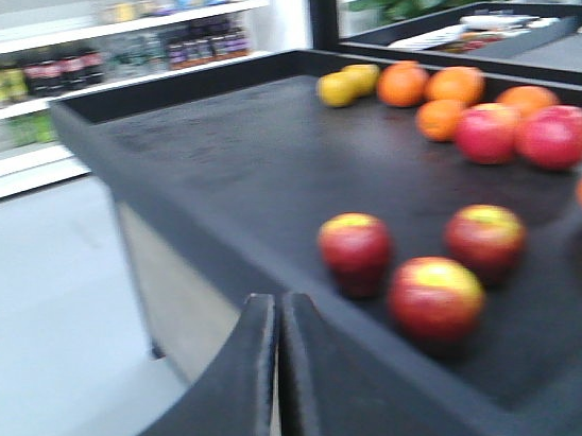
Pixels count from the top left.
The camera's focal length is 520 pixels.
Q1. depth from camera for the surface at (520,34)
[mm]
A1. That's 1498mm.

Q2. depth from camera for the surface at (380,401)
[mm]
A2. That's 77mm.

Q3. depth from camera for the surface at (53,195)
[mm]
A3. That's 2700mm.

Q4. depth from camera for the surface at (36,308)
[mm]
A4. That's 1817mm.

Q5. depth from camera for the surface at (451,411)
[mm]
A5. That's 345mm.

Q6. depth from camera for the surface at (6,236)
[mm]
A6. That's 2340mm.

